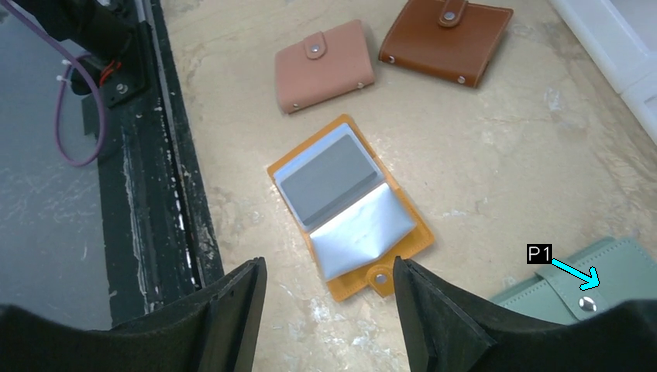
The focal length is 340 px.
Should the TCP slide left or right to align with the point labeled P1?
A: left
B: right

B

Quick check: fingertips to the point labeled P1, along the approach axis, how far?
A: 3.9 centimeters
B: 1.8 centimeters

A

